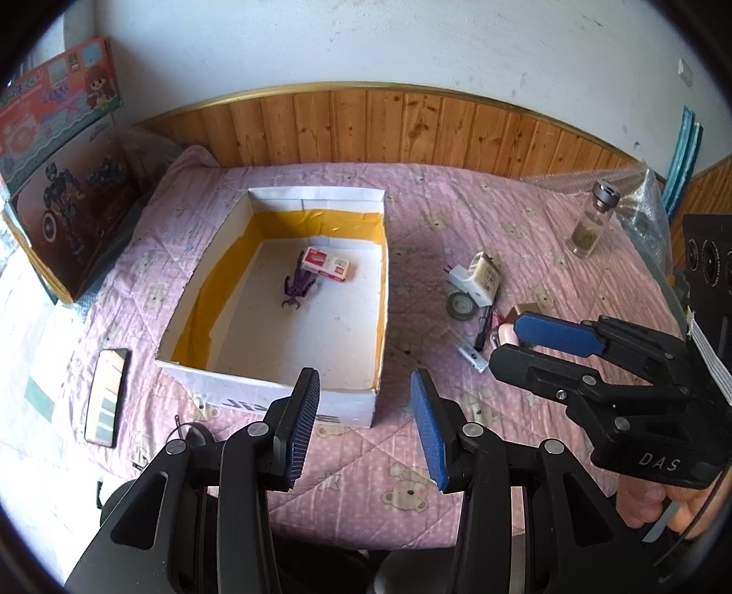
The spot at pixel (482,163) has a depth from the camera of 0.67 m.
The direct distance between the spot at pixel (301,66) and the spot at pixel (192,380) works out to 0.69 m.
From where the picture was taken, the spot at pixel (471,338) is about 0.38 m away.
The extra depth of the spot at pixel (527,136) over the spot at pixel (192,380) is 0.33 m.
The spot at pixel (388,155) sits 0.68 m from the camera.
